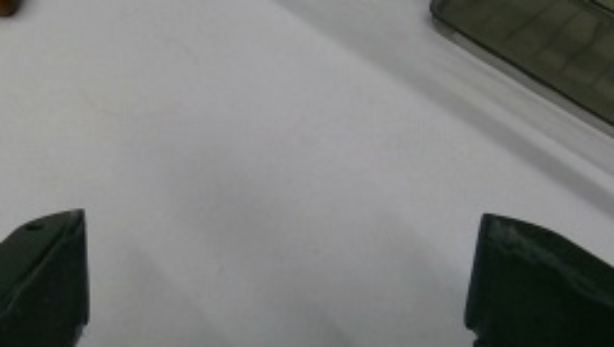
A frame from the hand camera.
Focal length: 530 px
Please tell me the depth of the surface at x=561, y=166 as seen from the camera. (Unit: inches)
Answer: 6.6 in
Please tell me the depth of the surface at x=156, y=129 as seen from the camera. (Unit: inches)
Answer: 6.0 in
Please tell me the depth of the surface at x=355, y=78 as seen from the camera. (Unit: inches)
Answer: 7.0 in
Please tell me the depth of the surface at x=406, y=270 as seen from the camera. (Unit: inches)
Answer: 5.4 in
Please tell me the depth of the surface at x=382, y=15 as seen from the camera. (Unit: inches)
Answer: 7.9 in
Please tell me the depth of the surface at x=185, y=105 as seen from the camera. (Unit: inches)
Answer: 6.3 in
